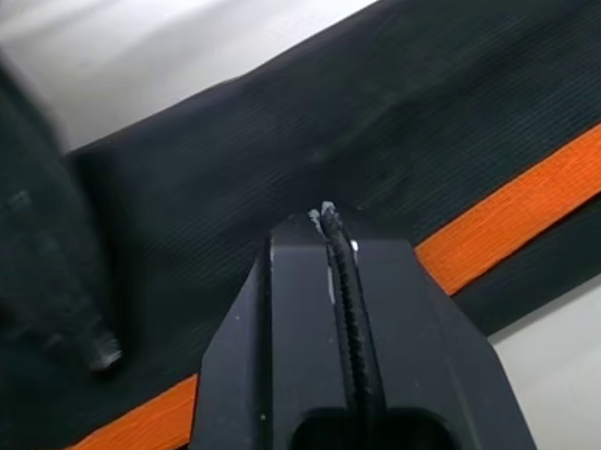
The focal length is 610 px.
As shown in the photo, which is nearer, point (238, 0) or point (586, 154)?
point (586, 154)

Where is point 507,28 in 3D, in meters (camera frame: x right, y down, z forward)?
(0.043, -0.041, 0.127)

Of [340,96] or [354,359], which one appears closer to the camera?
[354,359]

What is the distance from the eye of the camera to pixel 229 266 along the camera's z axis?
11.0cm

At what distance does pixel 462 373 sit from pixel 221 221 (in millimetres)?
60

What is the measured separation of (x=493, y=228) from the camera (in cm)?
10.7

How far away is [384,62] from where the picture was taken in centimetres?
12.9

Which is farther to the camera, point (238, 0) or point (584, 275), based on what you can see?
point (238, 0)

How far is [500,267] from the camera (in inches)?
4.13

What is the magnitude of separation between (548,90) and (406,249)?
6.2 cm

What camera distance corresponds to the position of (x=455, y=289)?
0.337ft

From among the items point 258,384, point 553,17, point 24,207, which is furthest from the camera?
point 553,17

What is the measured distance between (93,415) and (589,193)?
0.298 ft

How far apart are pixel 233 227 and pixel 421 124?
4.1cm

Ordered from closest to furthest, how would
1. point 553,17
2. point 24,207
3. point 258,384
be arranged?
point 258,384 → point 24,207 → point 553,17

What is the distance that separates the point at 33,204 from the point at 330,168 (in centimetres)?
5.4

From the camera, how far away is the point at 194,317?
0.105 metres

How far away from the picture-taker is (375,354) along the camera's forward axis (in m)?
0.064

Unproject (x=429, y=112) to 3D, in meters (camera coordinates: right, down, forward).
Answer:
(0.025, -0.022, 0.120)

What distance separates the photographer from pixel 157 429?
0.093 metres

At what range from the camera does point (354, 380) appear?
6.3 centimetres

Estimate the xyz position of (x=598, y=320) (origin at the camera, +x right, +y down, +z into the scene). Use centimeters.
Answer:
(4.9, 1.6, 10.5)
